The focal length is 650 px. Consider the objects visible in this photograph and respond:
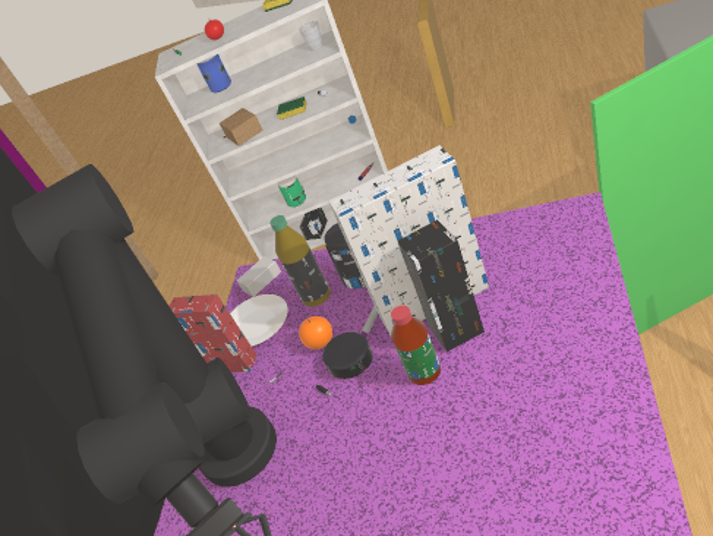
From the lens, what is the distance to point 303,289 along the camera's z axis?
126.4cm

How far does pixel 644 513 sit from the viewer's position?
2.664ft

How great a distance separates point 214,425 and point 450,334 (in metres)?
0.408

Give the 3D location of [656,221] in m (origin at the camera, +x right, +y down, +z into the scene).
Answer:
(0.765, -0.114, 1.744)

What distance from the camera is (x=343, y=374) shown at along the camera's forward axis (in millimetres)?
1114

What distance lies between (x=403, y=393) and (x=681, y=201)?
1.069m

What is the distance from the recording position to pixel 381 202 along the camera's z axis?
100.5cm

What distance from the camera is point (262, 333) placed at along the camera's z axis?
128.1 cm

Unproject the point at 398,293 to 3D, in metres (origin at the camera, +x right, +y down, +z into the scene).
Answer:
(0.071, 0.045, 1.118)

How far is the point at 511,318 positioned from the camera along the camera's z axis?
1.110m

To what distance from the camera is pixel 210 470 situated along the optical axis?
3.370 ft

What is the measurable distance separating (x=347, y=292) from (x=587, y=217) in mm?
463

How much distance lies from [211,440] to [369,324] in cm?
36.1

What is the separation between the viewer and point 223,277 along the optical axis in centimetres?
290.0
